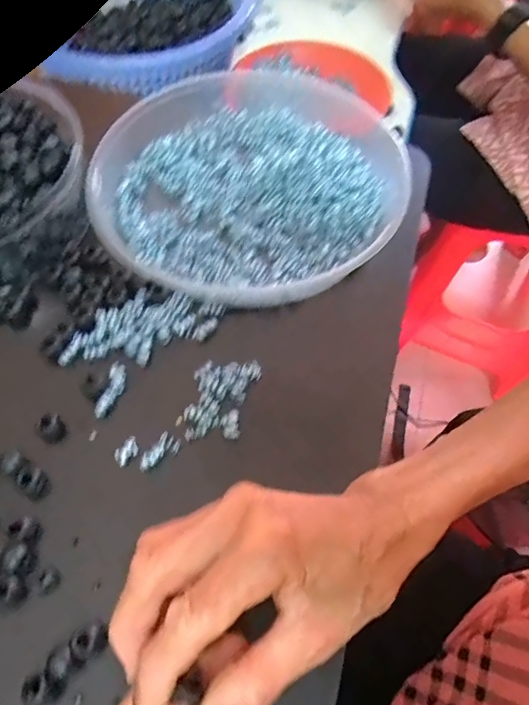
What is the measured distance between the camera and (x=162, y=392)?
340 mm

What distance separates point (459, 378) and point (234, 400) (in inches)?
37.33

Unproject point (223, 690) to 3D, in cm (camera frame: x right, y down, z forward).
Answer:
(-1.6, 13.4, 19.6)

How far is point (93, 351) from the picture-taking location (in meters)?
0.33

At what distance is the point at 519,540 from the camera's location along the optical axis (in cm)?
69.7

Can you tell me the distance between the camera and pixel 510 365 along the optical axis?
1.08m

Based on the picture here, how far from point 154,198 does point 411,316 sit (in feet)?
2.81

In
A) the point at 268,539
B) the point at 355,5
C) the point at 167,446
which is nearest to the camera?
the point at 268,539

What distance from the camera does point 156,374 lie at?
33.9cm

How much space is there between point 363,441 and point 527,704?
182 millimetres

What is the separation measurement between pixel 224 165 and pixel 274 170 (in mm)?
44

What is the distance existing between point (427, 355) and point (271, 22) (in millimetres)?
747

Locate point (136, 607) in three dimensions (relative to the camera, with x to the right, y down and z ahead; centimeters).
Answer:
(-5.2, 10.5, 20.3)

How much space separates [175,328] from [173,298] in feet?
0.08

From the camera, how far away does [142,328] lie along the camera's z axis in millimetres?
337

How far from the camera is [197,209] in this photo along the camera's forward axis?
39.0 centimetres

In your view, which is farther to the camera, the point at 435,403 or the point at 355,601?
the point at 435,403

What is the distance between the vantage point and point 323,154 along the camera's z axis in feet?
1.32

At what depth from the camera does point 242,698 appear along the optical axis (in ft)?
0.63

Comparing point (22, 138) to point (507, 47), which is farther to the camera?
point (507, 47)

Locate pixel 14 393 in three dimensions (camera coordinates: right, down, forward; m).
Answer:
(-0.164, 0.027, 0.326)

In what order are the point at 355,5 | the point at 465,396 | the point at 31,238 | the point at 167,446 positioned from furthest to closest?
the point at 465,396
the point at 355,5
the point at 31,238
the point at 167,446

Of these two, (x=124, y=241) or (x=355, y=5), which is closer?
(x=124, y=241)
